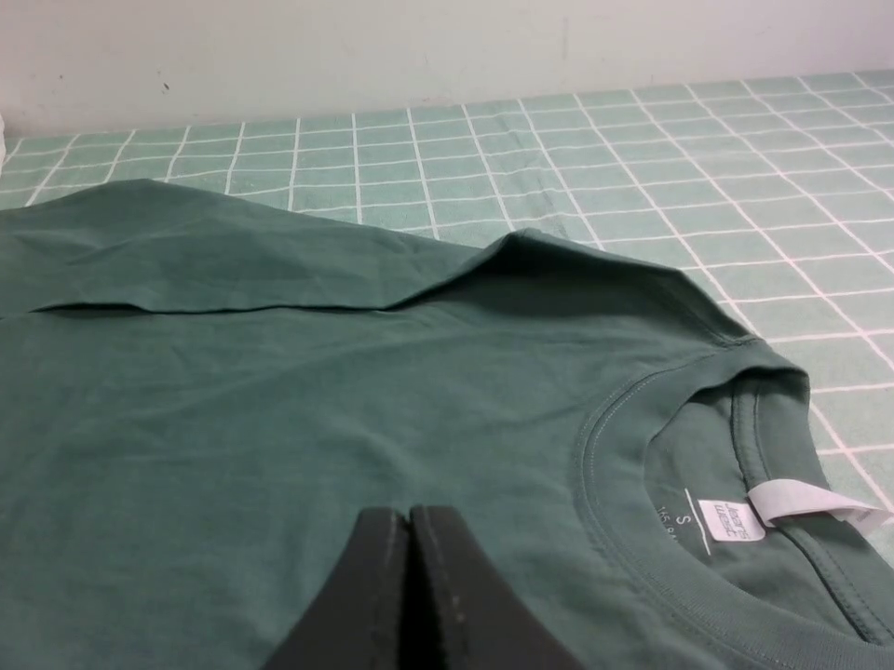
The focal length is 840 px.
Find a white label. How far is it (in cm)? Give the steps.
Location: (733, 527)
Opposite edges: (704, 520), (760, 522)
Apparent size = √((760 − 704)² + (522 − 520)²) = 56 px
Physical size ≈ 2.0 cm
Distance from the camera = focal length × physical size / apparent size = 840 × 2.0 / 56 = 30.0 cm
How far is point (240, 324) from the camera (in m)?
0.459
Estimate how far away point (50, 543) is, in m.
0.332
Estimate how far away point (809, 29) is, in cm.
73.2
